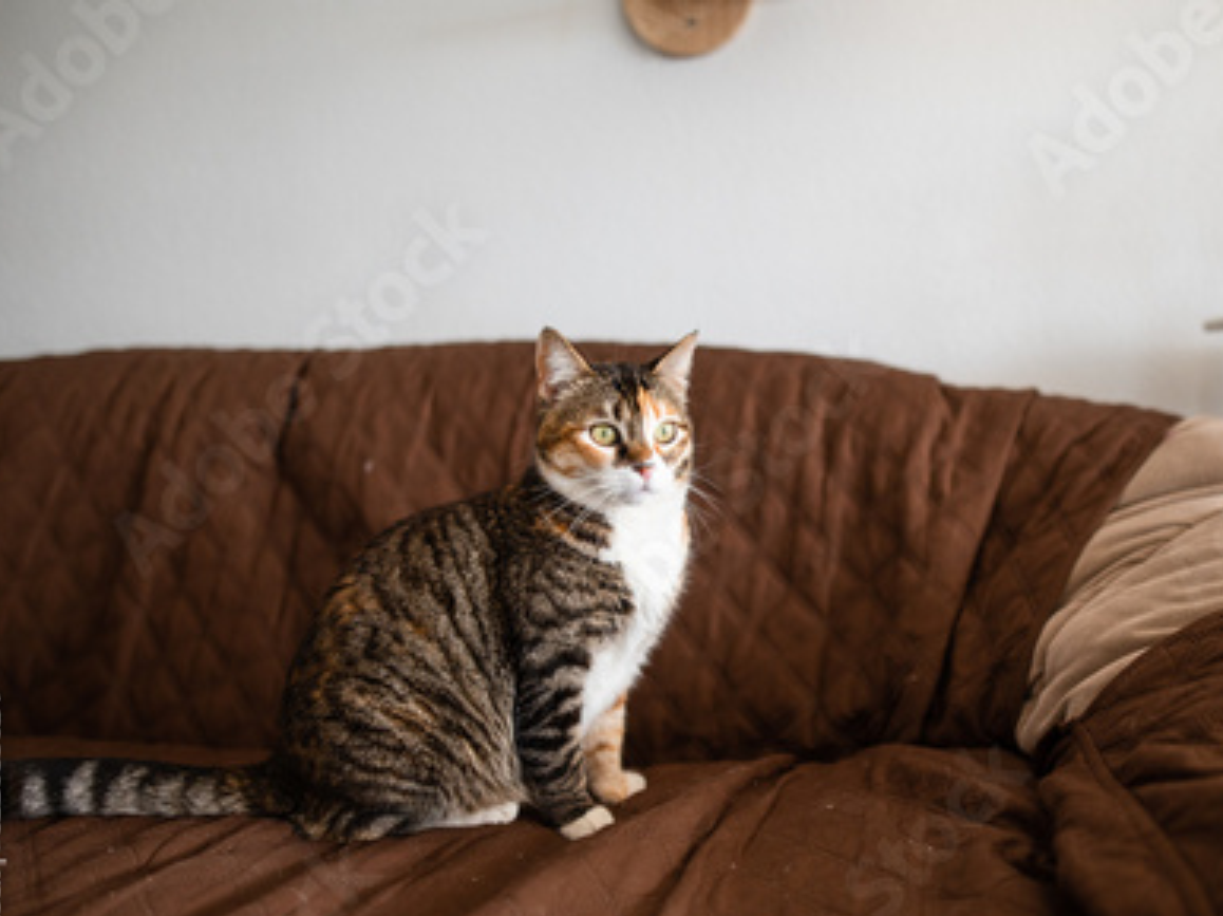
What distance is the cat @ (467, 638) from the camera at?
76.1 cm
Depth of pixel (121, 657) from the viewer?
92.0 cm
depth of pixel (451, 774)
74.3 cm
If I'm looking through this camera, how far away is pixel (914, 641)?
84.3 cm
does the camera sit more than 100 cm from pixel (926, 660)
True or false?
false
